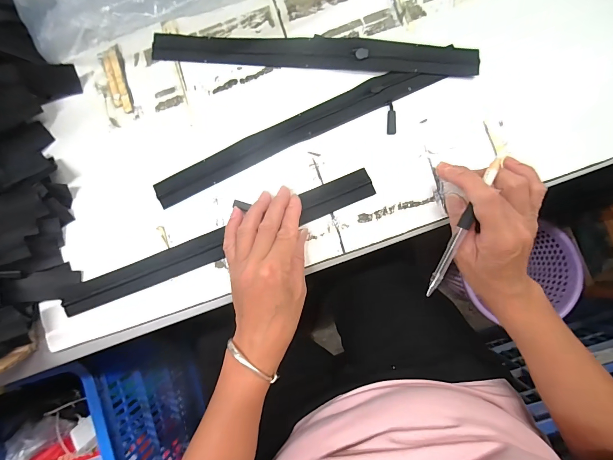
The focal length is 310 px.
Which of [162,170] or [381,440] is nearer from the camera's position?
[381,440]

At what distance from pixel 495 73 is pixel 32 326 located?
0.559 m

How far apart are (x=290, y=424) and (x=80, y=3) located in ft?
1.668

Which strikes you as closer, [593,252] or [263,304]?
[263,304]

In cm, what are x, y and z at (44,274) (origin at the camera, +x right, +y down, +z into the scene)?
(-28.2, 4.8, 33.0)

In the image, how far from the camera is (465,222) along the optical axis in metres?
0.282

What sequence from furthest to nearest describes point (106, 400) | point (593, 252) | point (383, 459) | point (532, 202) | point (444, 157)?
point (593, 252), point (106, 400), point (444, 157), point (532, 202), point (383, 459)

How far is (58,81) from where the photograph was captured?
0.351m

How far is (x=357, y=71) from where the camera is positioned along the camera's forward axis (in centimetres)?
32.6

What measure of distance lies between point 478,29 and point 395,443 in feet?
1.361

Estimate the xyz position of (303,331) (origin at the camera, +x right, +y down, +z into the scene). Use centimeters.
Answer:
(-0.5, 13.8, 41.9)

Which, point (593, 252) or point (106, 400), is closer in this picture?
point (106, 400)

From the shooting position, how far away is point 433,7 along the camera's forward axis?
0.331m

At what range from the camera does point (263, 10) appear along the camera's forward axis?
0.341 meters

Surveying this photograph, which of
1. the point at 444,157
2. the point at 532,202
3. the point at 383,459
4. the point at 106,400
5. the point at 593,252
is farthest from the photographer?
the point at 593,252

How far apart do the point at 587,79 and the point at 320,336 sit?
0.412 meters

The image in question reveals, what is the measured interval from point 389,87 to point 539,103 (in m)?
0.153

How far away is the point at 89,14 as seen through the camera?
28.8cm

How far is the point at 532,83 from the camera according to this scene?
1.028ft

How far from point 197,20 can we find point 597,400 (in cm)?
55.8

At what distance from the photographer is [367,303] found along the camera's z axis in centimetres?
41.4

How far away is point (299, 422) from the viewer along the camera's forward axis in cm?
38.1

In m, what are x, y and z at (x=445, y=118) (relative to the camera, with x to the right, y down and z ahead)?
(0.146, -0.117, 0.321)
